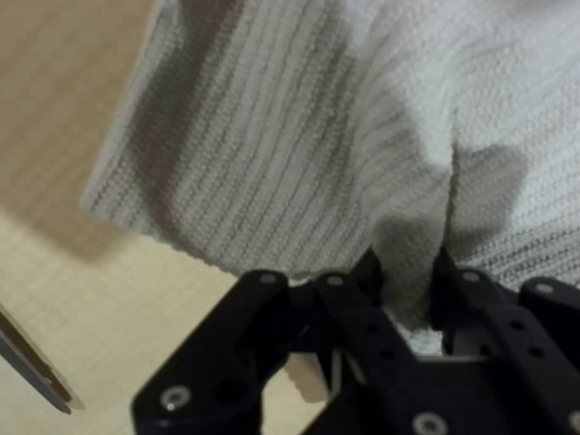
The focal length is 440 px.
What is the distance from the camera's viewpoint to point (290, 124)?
0.486 ft

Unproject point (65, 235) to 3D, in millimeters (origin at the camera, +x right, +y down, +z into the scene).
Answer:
(-92, 8, 191)

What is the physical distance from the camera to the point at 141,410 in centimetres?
8.0

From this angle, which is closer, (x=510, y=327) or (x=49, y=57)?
(x=510, y=327)

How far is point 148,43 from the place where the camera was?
14.2 centimetres

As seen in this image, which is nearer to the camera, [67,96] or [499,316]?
[499,316]

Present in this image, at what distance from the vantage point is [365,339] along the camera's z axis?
9.4 centimetres

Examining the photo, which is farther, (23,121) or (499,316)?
(23,121)

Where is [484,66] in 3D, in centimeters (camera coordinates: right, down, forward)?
(6.1, -4.7, 13.4)

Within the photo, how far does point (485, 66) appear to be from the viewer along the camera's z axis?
0.134 meters

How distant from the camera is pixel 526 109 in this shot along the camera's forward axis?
0.141 metres

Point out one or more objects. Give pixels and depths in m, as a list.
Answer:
- towel (272, 157): 0.154 m

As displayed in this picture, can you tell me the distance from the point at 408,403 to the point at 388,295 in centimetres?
4.9

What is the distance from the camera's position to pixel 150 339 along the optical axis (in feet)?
0.681

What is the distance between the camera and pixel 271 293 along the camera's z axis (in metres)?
0.113

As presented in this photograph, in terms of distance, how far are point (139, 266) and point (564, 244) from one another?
0.168m

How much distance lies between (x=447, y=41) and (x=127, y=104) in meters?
0.102

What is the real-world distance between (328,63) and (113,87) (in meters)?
0.078
